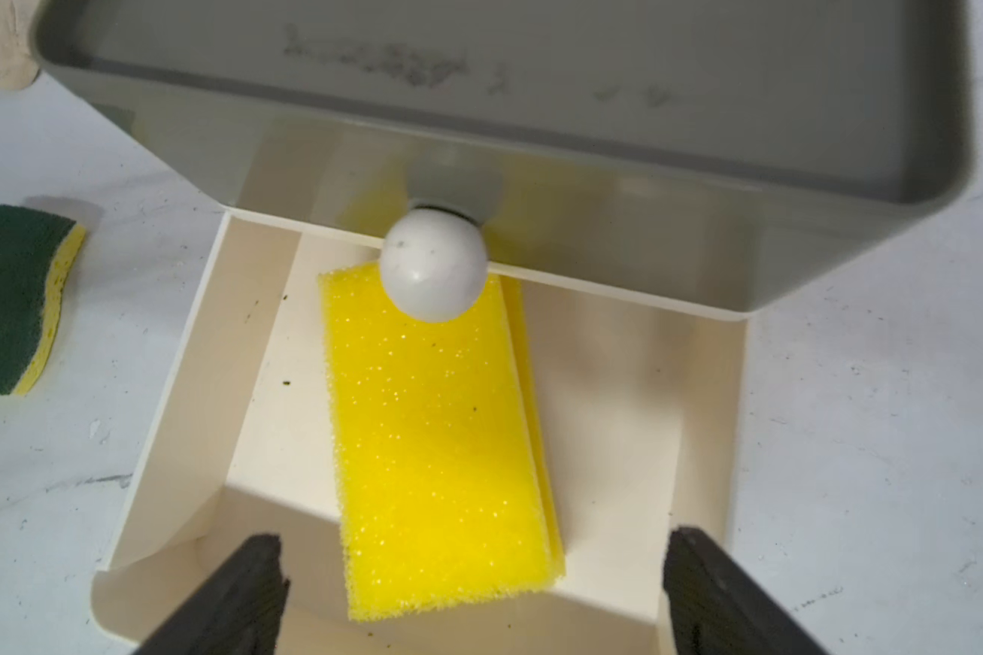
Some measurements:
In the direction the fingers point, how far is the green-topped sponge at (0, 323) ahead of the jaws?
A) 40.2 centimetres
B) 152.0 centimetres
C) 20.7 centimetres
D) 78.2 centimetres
C
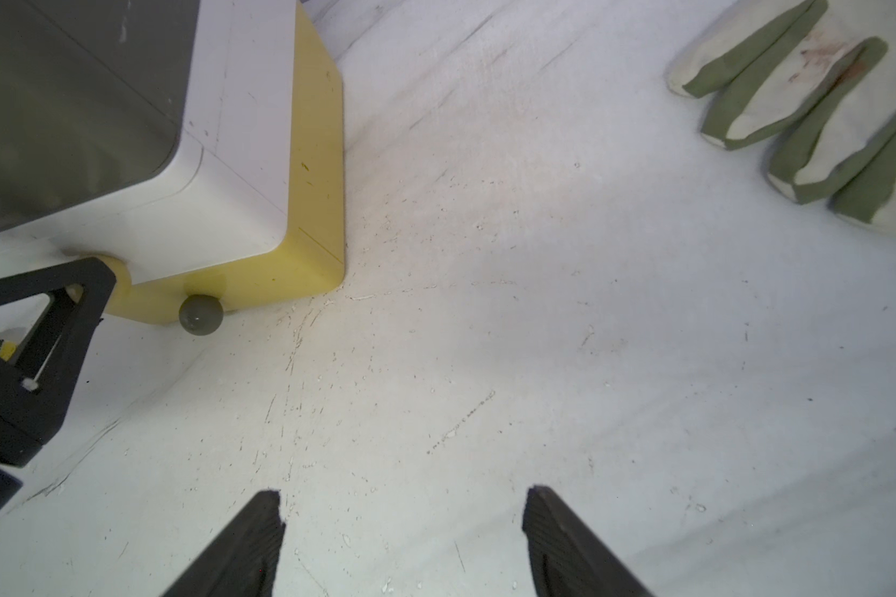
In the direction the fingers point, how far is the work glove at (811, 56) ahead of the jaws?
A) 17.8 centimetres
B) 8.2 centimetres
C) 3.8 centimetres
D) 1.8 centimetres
A
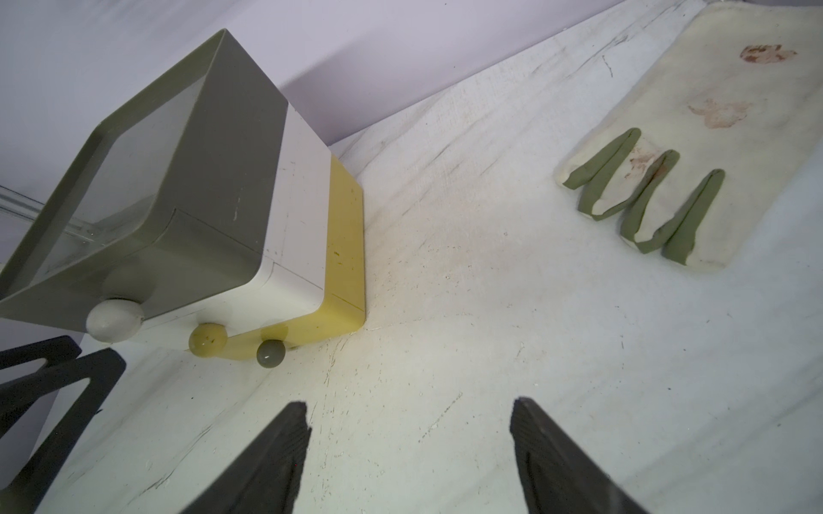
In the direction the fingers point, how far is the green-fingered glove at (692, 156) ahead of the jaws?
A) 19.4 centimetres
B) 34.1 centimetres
A
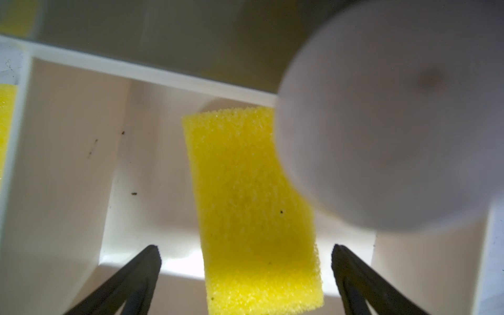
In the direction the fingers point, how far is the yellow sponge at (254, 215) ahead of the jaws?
1.3 centimetres
